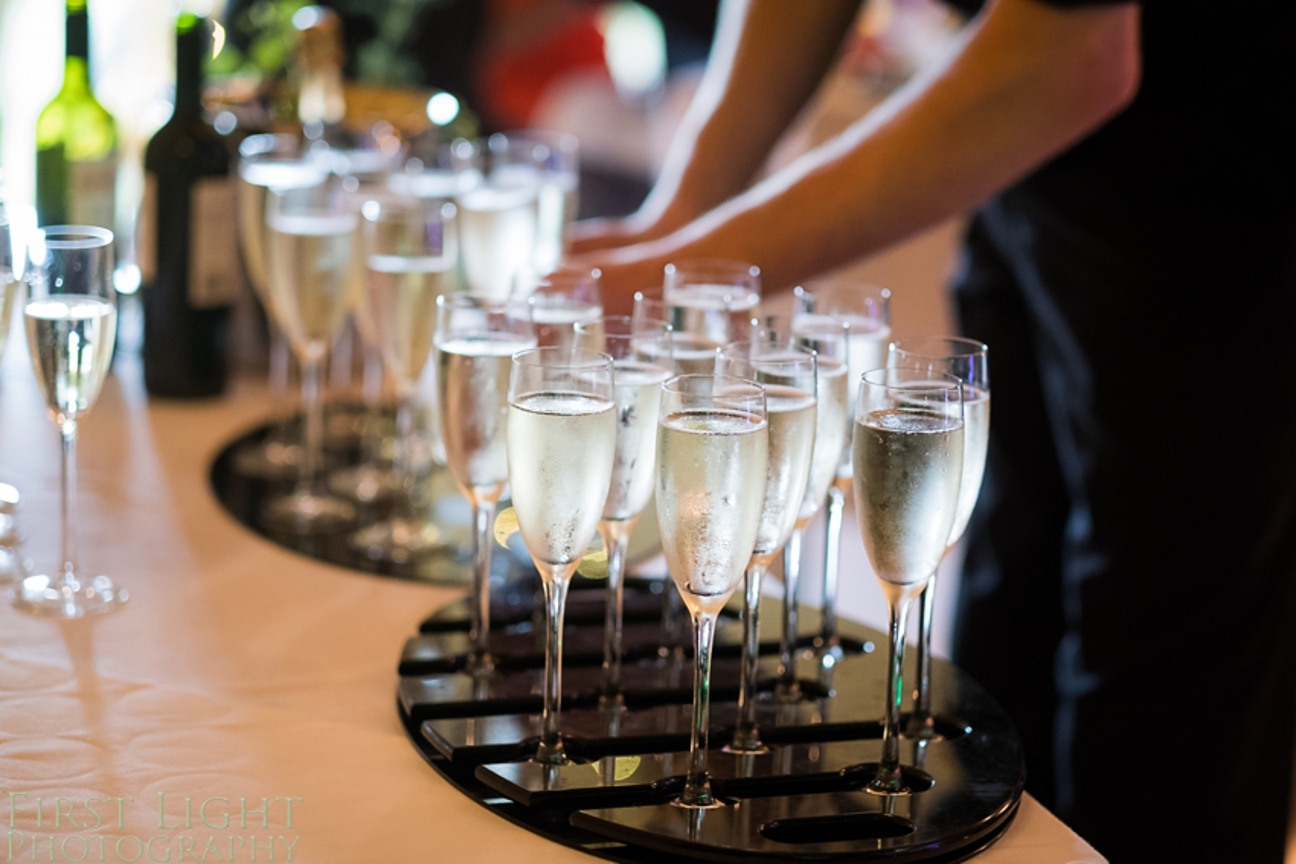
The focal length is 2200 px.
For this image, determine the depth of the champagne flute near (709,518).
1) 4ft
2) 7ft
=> 1
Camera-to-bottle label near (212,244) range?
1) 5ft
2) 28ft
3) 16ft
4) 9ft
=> 1
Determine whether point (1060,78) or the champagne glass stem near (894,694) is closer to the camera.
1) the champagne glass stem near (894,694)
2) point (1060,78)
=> 1
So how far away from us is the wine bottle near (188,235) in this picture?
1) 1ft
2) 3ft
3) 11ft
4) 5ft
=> 4
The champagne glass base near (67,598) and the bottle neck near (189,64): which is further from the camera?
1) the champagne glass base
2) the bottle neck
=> 2
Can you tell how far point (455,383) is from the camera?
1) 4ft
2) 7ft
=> 1
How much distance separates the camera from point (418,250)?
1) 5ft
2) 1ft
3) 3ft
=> 1
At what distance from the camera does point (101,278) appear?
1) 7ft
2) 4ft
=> 2
